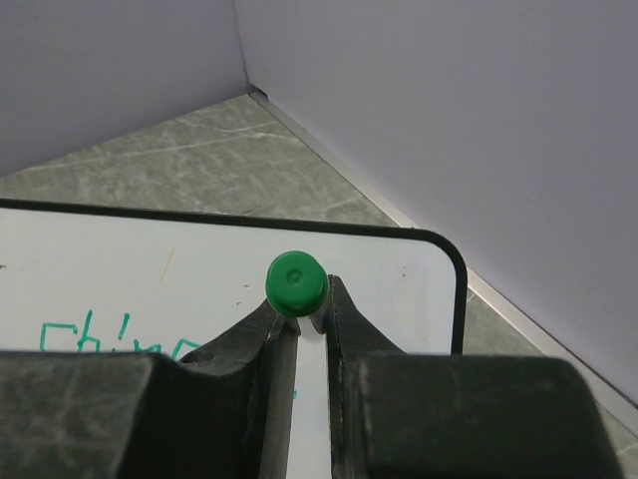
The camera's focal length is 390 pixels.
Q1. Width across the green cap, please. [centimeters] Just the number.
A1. 1.5

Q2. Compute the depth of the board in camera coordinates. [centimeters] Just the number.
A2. 22.6

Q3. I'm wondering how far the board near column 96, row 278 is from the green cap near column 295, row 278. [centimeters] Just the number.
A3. 18.1

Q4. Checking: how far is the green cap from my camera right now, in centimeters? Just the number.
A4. 9.7

